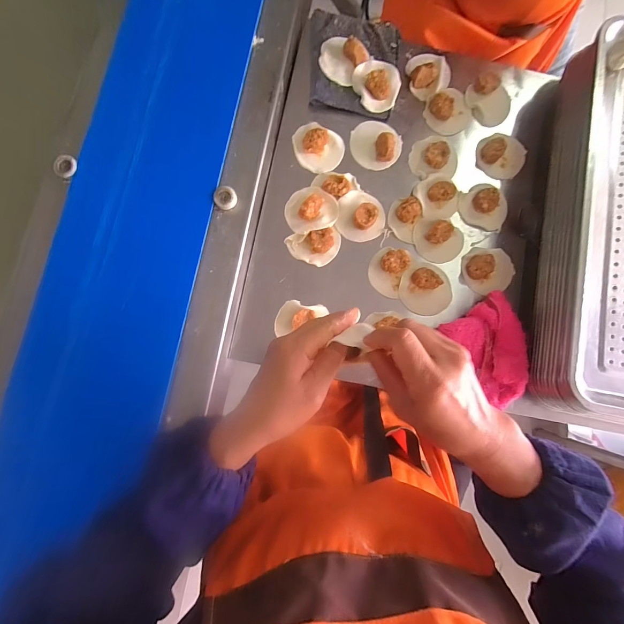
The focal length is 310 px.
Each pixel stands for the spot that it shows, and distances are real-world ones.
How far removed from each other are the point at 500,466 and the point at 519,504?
0.032 m

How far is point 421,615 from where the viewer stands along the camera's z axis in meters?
0.200

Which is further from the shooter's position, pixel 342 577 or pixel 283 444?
pixel 283 444

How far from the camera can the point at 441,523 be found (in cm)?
29.1

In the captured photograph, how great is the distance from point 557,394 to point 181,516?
0.475m

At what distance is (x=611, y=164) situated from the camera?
0.448 m

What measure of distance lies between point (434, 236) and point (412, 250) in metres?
0.038

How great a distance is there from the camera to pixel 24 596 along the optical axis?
0.226m

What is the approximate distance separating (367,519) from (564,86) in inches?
28.10

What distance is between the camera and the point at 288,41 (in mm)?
471

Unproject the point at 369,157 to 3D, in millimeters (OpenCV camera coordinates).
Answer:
(96, -259, 513)

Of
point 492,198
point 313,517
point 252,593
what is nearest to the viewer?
point 252,593

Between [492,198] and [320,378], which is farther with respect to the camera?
[492,198]

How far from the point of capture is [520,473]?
0.236 m

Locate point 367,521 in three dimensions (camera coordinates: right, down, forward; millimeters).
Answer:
(47, 180, 263)

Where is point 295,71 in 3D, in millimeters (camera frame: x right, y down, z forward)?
(-28, -406, 520)

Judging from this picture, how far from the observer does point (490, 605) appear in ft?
0.762

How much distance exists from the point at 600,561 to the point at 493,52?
834 millimetres

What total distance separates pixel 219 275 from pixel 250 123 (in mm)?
235

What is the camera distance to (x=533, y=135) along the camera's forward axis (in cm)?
55.8

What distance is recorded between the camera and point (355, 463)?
1.307 feet

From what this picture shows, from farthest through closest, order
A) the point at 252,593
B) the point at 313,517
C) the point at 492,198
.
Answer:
1. the point at 492,198
2. the point at 313,517
3. the point at 252,593
